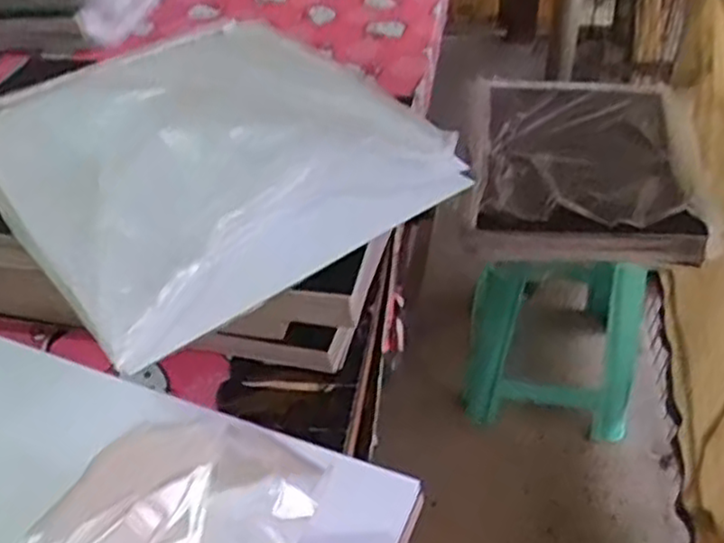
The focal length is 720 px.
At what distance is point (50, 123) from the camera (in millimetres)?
841

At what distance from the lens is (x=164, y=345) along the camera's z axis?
60.9 centimetres

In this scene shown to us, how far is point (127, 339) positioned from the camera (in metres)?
0.60

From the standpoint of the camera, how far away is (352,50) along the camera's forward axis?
54.87 inches

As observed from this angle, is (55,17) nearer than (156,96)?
No

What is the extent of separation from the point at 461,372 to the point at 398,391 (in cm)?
17.2

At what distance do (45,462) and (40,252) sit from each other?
20.7cm

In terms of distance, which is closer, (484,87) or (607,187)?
(607,187)

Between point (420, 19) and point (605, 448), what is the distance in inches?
42.91

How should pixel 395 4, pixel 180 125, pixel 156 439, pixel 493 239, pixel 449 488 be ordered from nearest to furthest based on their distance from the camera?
1. pixel 156 439
2. pixel 180 125
3. pixel 493 239
4. pixel 395 4
5. pixel 449 488

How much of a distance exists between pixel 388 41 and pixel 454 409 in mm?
930

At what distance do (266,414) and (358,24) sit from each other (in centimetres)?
92.7

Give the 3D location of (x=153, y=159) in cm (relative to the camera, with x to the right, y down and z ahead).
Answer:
(-21.7, -11.7, 74.8)

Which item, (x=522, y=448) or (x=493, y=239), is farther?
(x=522, y=448)

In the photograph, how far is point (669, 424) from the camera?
5.665 feet

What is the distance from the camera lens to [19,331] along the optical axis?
0.85m

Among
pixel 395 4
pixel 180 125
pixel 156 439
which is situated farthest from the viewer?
pixel 395 4

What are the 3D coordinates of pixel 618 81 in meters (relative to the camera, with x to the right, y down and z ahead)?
(0.611, -0.453, 1.755)

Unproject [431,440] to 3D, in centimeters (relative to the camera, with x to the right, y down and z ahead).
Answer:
(17.3, 42.5, 181.6)

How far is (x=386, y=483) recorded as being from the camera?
24.63 inches

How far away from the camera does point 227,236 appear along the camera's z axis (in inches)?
26.18

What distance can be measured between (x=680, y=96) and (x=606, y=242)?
1.993 ft

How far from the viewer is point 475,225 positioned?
133.7 cm
